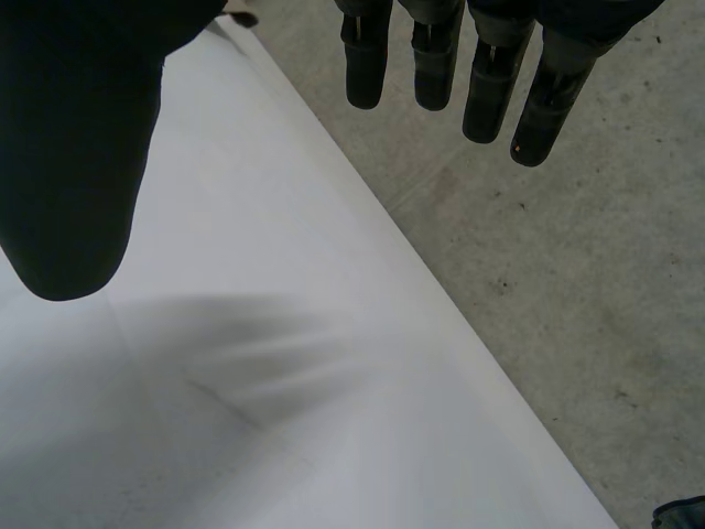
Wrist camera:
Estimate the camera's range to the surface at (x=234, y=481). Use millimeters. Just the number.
187
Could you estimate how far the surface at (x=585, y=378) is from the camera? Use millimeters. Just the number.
579
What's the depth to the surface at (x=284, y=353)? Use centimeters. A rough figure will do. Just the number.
27
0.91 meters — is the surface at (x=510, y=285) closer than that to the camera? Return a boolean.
True
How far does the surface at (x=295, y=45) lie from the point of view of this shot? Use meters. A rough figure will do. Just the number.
0.85
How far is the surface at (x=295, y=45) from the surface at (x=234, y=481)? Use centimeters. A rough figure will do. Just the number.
84
